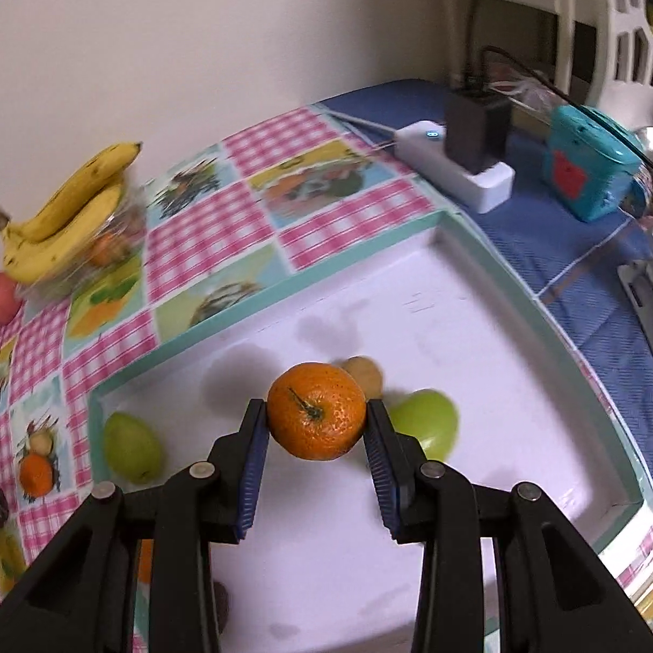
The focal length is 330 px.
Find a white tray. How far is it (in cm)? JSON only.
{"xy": [318, 576], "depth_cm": 14.2}
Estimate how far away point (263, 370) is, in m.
0.211
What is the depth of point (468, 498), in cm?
6.5
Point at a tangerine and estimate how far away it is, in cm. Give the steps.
Location: (315, 404)
Edges: (267, 411), (365, 411)
Apparent size = 365 − 267 = 98 px
Physical size ≈ 3.5 cm
Distance from the camera = focal length × physical size / apparent size = 330 × 3.5 / 98 = 11.8 cm
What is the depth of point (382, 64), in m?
0.379
